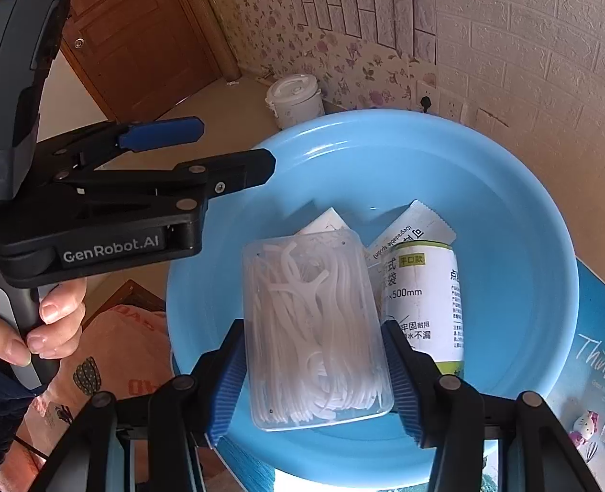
[request] farther from camera: the bag roll or pixel column 429, row 40? Tell me briefly.
[reply] Pixel column 429, row 40, I'd say.
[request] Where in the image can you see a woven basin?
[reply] I can't find the woven basin in this picture.
[request] Range to the basin at column 530, row 207? Tell me briefly.
[reply] Roughly 152 mm.
